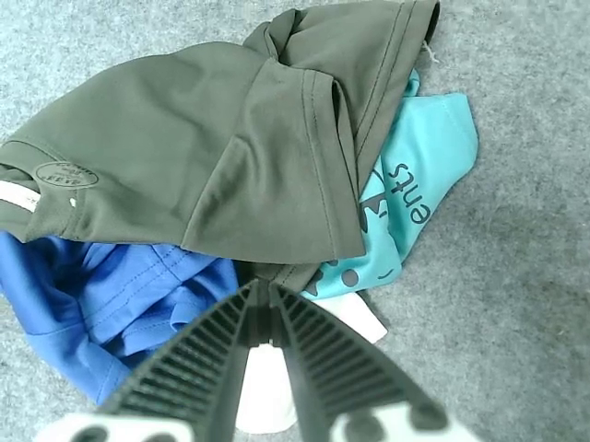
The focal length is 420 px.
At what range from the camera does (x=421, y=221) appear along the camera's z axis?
265 mm

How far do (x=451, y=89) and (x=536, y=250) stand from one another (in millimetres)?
122

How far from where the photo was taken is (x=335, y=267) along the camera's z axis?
24.8 cm

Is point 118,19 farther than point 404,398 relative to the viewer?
Yes

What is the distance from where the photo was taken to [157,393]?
86 millimetres

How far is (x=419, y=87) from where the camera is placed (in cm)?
29.3

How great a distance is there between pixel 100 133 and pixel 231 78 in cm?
8.6

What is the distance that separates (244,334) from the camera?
0.114 m

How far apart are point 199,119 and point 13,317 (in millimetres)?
212

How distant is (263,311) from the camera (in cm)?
12.4

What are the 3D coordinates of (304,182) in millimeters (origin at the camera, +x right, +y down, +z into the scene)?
(7, -23, 246)

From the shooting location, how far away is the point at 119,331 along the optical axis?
0.750 ft

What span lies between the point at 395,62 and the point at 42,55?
0.286 metres

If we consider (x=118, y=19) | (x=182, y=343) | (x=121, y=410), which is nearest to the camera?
(x=121, y=410)

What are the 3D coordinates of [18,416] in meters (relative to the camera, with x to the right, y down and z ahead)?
(-0.203, 0.144, 0.305)

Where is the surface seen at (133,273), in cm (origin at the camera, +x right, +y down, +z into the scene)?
(-8.6, 2.8, 22.3)

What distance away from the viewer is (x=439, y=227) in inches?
11.00

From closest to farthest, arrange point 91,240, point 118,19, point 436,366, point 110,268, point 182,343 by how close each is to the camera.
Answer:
point 182,343, point 91,240, point 110,268, point 436,366, point 118,19

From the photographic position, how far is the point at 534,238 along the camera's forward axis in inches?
10.63

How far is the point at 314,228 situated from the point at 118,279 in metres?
0.112

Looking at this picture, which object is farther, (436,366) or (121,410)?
(436,366)

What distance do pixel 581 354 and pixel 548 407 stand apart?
0.126ft

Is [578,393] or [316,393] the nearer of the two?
[316,393]
